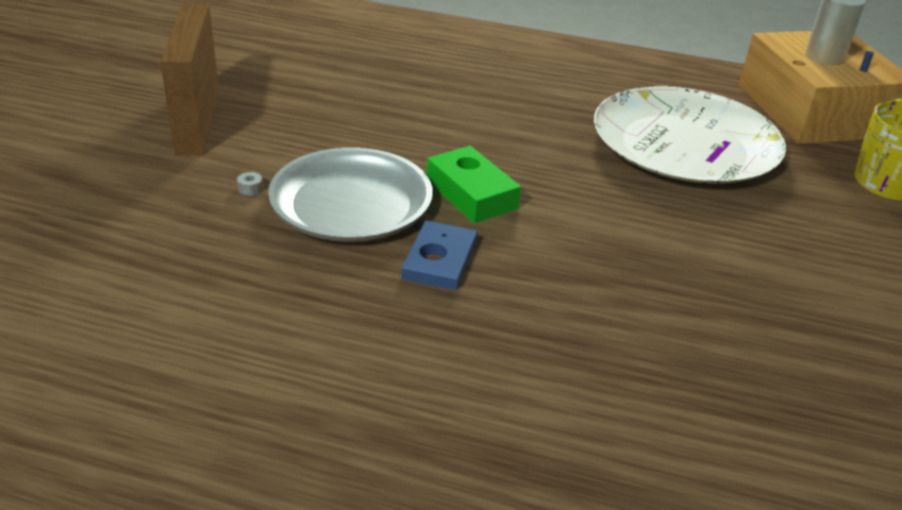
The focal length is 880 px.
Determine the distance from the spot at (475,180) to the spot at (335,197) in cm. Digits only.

13

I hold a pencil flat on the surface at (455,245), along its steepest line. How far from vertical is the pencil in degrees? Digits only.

90

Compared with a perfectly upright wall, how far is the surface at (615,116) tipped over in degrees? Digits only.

66

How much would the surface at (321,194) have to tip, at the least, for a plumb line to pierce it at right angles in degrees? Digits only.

0

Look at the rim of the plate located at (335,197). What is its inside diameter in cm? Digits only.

14

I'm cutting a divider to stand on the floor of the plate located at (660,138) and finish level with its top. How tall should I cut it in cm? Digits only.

2

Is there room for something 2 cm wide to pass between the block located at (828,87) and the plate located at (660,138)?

Yes.

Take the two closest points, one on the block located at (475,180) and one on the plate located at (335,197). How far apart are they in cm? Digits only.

1

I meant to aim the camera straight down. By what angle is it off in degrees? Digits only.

53

